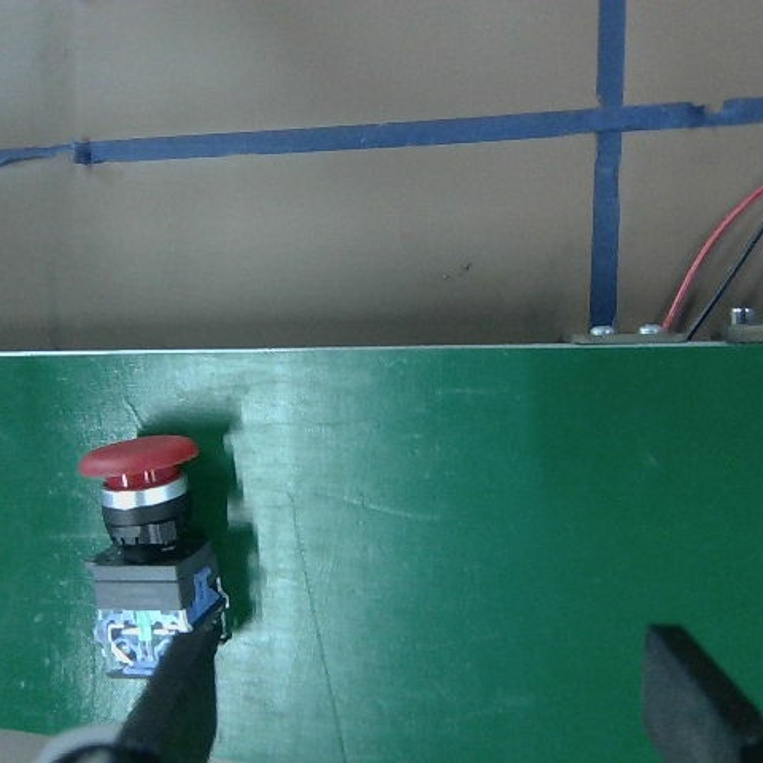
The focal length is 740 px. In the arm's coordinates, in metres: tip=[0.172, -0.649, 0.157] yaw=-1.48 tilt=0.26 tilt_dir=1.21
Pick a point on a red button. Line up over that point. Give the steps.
Red button: pixel (147, 461)
Where the gripper would land: (470, 551)
Offset right in the picture ≈ -0.109 m
Offset up in the picture ≈ 0.032 m
Picture right, in the arm's axes = (cos(yaw), sin(yaw)) = (cos(-1.48), sin(-1.48)) = (0.091, -0.996)
Picture up, in the arm's axes = (-sin(yaw), cos(yaw)) = (0.996, 0.091)
Move = offset right × picture right + offset up × picture up = -0.109 × (0.091, -0.996) + 0.032 × (0.996, 0.091) = (0.022, 0.111) m
Target = tip + move = (0.172, -0.649) + (0.022, 0.111) = (0.194, -0.538) m
Distance to move = √(0.022² + 0.111²) = 0.113 m
Lined up before moving (within 0.02 m)? 0.113 ≥ 0.02, so no
